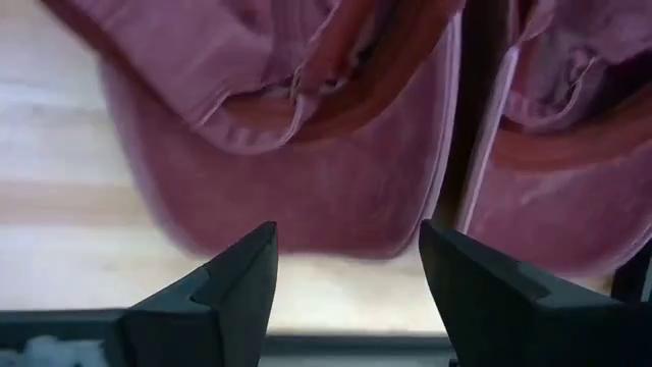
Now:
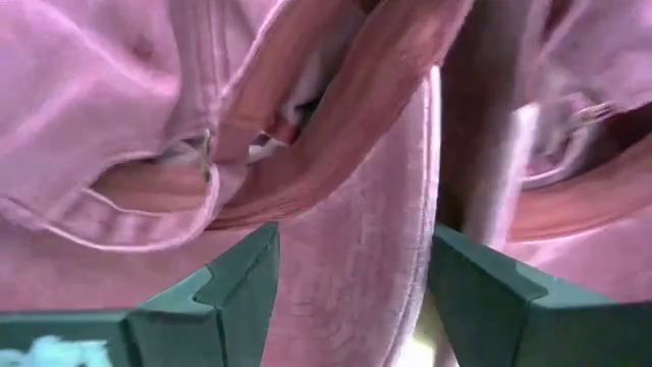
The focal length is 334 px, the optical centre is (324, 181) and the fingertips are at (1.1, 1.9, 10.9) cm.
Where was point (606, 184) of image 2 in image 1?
[603, 128]
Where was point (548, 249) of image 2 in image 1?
[549, 182]
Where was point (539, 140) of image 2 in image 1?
[550, 90]
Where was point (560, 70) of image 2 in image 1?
[567, 32]
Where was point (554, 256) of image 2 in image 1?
[553, 188]
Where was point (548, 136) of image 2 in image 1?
[558, 86]
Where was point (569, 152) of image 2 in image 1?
[571, 100]
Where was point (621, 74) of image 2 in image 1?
[613, 34]
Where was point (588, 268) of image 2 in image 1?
[582, 199]
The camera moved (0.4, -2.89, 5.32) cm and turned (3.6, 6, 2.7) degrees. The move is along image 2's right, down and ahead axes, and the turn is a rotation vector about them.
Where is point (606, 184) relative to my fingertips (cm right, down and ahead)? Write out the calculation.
Match in image 1: (603, 128)
Lens distortion: small
Without the rotation = (603, 128) rotated by (-3.6, -6, -2.7) degrees = (544, 141)
Disparity in x = 544 - 606 = -62 px
Pixels from centre = 544 - 324 = 220 px
Depth = (focal length · move right - pixels from centre · move ahead) / disparity = (334 · 0.4 - 220 · 5.32) / (-62) = (133.6 - 1170.4) / (-62) = -1036.8 / (-62) = 16.7 cm
Right of the camera ≈ 14.3 cm
Down from the camera ≈ 0.1 cm
Offset = (right, down, depth) - fingertips = (14.3, 0.1, 16.7) - (1.1, 1.9, 10.9) = (13.2, -1.8, 5.8) cm
Between the fingers? no
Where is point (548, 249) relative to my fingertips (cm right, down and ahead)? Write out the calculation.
Match in image 1: (549, 182)
Lens distortion: small
Without the rotation = (549, 182) rotated by (-3.6, -6, -2.7) degrees = (502, 193)
Disparity in y = 193 - 249 = -56 px
Pixels from centre = 193 - 181 = 12 px
Depth = (focal length · move down - pixels from centre · move ahead) / disparity = (334 · (-2.89) - 12 · 5.32) / (-56) = (-965.26 - 63.84) / (-56) = -1029.1 / (-56) = 18.4 cm
Right of the camera ≈ 12.5 cm
Down from the camera ≈ 3.8 cm
Offset = (right, down, depth) - fingertips = (12.5, 3.8, 18.4) - (1.1, 1.9, 10.9) = (11.4, 1.9, 7.5) cm
Between the fingers? no
